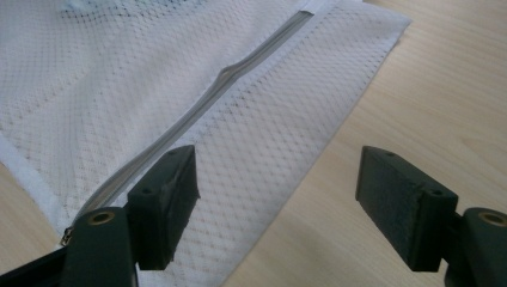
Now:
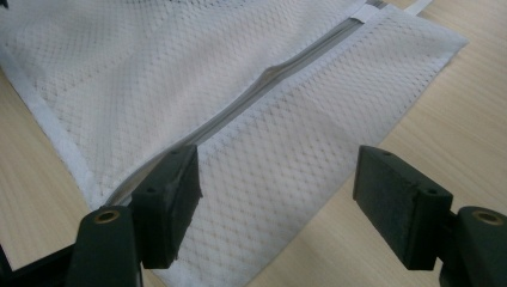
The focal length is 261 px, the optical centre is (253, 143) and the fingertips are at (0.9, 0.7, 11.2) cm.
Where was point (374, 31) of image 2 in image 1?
[324, 21]
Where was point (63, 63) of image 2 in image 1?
[16, 91]
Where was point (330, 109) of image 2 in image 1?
[288, 100]
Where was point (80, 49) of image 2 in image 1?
[33, 74]
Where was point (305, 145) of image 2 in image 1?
[267, 138]
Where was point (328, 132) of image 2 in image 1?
[288, 123]
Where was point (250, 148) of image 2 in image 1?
[214, 149]
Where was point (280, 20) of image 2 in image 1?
[233, 22]
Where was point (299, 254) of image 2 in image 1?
[272, 245]
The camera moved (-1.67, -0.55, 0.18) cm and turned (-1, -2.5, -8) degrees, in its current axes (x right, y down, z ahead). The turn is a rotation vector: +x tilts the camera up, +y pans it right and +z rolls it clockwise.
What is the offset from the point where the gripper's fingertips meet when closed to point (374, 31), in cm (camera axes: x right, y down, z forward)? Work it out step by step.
In image 1: (324, 21)
Lens distortion: small
Corrected for the turn = (324, 21) rotated by (1, 2.5, 8) degrees = (354, 26)
Shift in x = 354 - 374 = -20 px
Pixels from centre = 354 - 253 = 101 px
Depth = (focal length * move right - pixels from centre * move ahead) / shift = (261 * (-1.67) - 101 * 0.18) / (-20) = (-435.87 - 18.18) / (-20) = -454.05 / (-20) = 22.7 cm
Right of the camera ≈ 10.7 cm
Down from the camera ≈ -9.8 cm
From the fingertips = (right, down, depth) - fingertips = (10.7, -9.8, 22.7) - (0.9, 0.7, 11.2) = (9.8, -10.5, 11.5) cm
Is that point where the fingertips would close? no
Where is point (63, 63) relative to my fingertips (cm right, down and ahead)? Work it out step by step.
In image 1: (16, 91)
Lens distortion: small
Corrected for the turn = (16, 91) rotated by (1, 2.5, 8) degrees = (44, 58)
Shift in x = 44 - 63 = -19 px
Pixels from centre = 44 - 253 = -209 px
Depth = (focal length * move right - pixels from centre * move ahead) / shift = (261 * (-1.67) - (-209) * 0.18) / (-19) = (-435.87 - (-37.62)) / (-19) = -398.25 / (-19) = 21.0 cm
Right of the camera = (x - centre x) * depth / focal length = (63 - 253) * 21.0 / 261 = -15.3 cm
Down from the camera = (y - centre y) * depth / focal length = (63 - 143) * 21.0 / 261 = -6.4 cm
From the fingertips = (right, down, depth) - fingertips = (-15.3, -6.4, 21.0) - (0.9, 0.7, 11.2) = (-16.2, -7.1, 9.8) cm
Is that point where the fingertips would close? no
